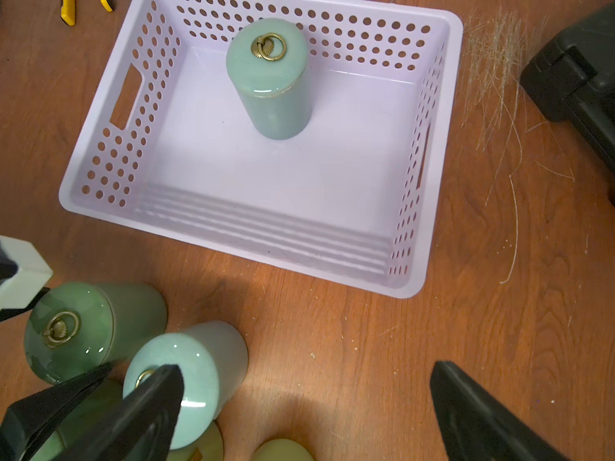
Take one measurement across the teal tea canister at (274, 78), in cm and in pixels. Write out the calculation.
Physical span ≈ 7.1 cm
Opposite edges: (232, 82), (308, 76)
Apparent span = √((308 − 232)² + (82 − 76)²) = 76 px
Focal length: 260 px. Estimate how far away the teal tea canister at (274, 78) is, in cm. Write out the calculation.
Depth = focal length × physical span / apparent span = 260 × 7.1 / 76 = 24.3 cm
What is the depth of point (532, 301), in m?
0.272
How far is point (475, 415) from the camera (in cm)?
7.5
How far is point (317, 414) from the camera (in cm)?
27.1
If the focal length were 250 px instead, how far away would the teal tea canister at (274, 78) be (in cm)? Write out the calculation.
Depth = focal length × physical span / apparent span = 250 × 7.1 / 76 = 23.4 cm
